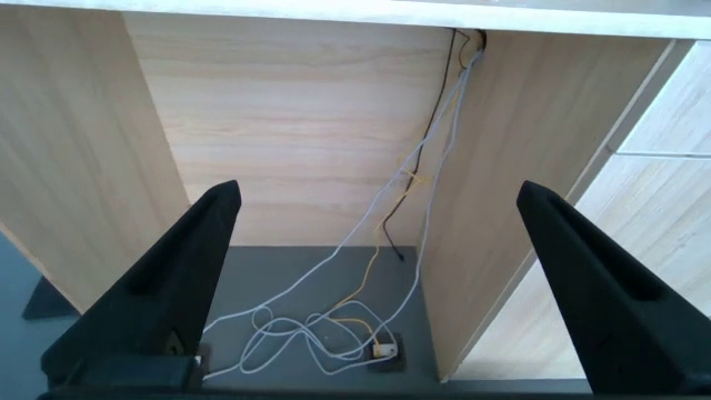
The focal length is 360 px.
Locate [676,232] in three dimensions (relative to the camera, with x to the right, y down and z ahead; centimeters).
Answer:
(45.9, 2.6, 54.9)

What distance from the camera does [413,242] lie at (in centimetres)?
130.3

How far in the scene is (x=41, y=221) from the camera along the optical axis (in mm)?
602

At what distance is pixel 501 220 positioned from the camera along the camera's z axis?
706mm

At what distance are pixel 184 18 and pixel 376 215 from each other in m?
0.724

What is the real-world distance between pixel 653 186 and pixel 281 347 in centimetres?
94.7

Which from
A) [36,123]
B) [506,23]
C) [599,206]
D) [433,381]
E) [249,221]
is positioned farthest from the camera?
[249,221]

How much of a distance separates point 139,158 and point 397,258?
81.1 cm

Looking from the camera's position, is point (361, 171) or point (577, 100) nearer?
point (577, 100)

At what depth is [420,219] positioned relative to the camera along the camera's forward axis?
1217 millimetres

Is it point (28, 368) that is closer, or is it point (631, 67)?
point (631, 67)

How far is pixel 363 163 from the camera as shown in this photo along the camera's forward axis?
1.067m

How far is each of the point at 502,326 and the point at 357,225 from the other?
59.0 cm

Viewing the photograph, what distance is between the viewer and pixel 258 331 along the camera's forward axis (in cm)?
111.6

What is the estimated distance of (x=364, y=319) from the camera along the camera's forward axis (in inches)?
45.49

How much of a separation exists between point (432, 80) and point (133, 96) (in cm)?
67.1

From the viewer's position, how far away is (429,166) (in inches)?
41.80

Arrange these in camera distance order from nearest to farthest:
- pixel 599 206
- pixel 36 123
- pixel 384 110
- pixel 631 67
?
pixel 631 67 < pixel 599 206 < pixel 36 123 < pixel 384 110

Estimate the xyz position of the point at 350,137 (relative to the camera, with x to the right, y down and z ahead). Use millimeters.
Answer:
(-10, -200, 1002)

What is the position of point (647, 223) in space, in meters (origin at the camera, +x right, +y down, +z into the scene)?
(0.406, 0.013, 0.531)

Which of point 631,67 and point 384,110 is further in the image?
point 384,110

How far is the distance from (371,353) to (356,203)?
1.444 feet

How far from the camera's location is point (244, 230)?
1252 millimetres
